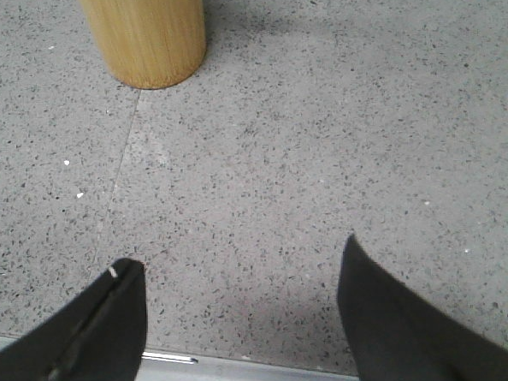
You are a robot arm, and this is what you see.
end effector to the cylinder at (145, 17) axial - 18cm.
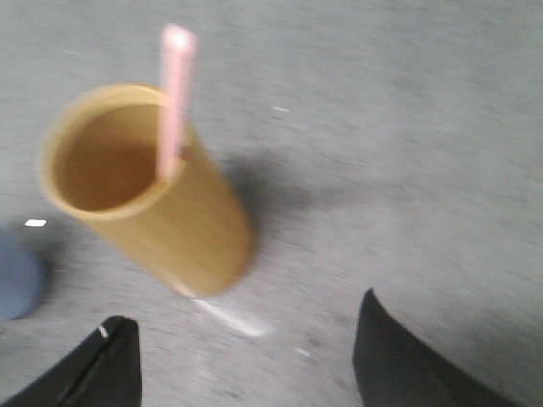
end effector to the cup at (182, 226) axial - 14cm.
